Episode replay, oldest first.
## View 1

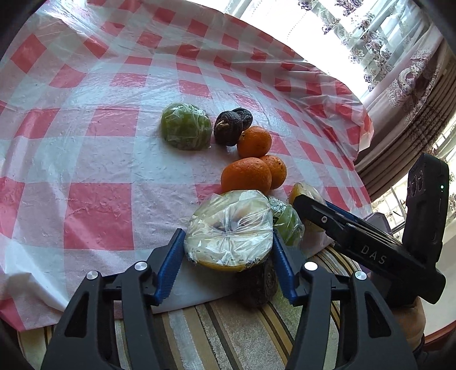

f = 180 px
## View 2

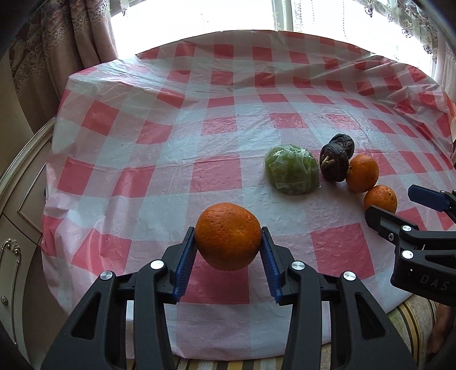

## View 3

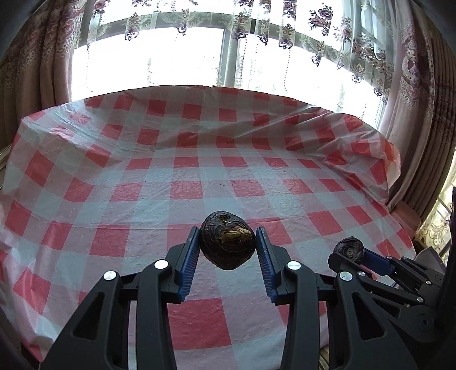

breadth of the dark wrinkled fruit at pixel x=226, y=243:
1.6 in
